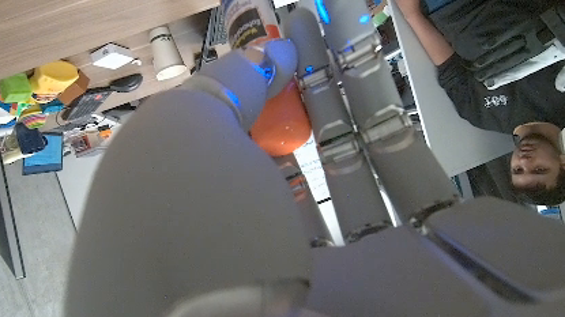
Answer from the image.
- In this picture, how far from the camera is the point at 458,136?
- Approx. 1.72 m.
- The point at 449,76 vs the point at 127,86: is the first one nearer the camera? Write 1 for yes and 0 for no.
- 0
- How distant is the point at 458,136 from the point at 127,86?
- Approx. 1.60 m.
- Is the point at 30,196 at less than 0.8 m from the camera? Write 1 for yes and 0 for no.
- 0
